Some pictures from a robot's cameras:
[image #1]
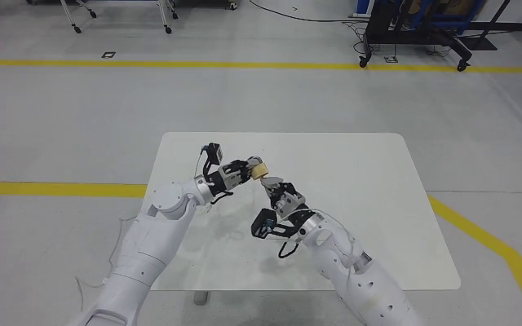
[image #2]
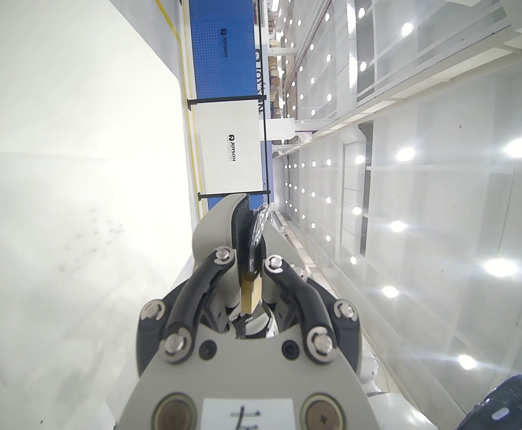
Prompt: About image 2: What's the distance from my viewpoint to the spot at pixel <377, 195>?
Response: 758 centimeters

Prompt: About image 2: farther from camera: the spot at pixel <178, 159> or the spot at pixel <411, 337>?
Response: the spot at pixel <411, 337>

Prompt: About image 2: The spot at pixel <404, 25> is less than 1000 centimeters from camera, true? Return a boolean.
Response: true

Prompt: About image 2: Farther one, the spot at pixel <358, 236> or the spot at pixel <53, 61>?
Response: the spot at pixel <358, 236>

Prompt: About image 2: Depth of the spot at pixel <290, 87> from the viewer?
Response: 1035 centimeters

